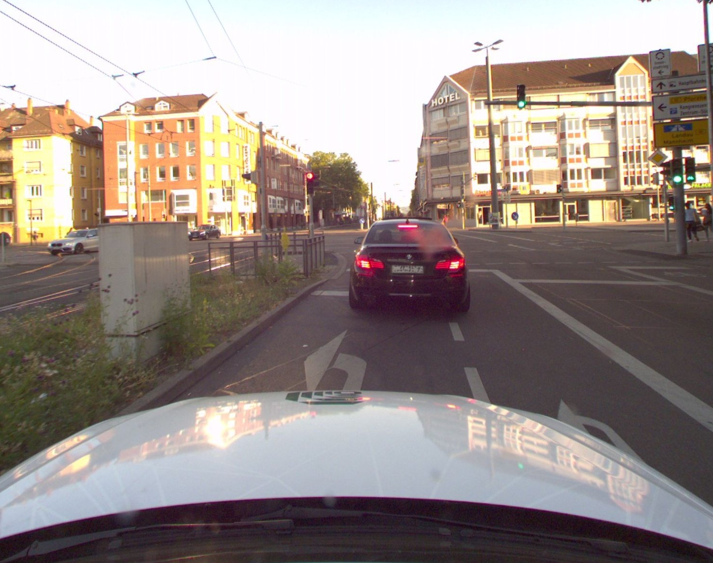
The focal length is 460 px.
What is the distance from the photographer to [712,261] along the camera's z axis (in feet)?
47.6

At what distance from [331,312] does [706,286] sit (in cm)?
801

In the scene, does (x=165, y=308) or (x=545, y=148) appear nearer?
(x=165, y=308)

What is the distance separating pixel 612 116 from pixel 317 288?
2352 inches

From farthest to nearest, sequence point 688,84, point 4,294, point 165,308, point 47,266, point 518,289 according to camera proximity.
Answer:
point 47,266
point 688,84
point 4,294
point 518,289
point 165,308

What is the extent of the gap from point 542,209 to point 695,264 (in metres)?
53.5

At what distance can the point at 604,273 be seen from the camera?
1245 cm

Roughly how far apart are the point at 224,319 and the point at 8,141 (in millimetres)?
75698

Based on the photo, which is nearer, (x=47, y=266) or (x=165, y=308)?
(x=165, y=308)

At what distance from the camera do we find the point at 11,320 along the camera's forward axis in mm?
7513

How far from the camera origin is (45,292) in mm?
10624

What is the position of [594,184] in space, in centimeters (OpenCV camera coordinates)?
(2857, -1183, 5799)

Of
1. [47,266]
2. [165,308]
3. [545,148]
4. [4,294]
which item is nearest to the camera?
[165,308]

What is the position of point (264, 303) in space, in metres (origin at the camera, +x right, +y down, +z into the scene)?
(-1.63, 0.35, 8.06)

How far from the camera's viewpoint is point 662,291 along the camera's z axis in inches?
381

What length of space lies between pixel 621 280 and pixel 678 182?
5754 centimetres

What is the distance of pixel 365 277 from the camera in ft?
22.6

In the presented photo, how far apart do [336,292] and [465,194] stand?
173 feet

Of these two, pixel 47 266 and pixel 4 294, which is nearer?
pixel 4 294

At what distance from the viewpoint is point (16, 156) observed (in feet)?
194

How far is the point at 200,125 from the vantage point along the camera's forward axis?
59435 mm

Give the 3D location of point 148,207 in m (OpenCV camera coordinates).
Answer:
(-28.79, -10.00, 61.02)

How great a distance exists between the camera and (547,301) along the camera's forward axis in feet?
27.8
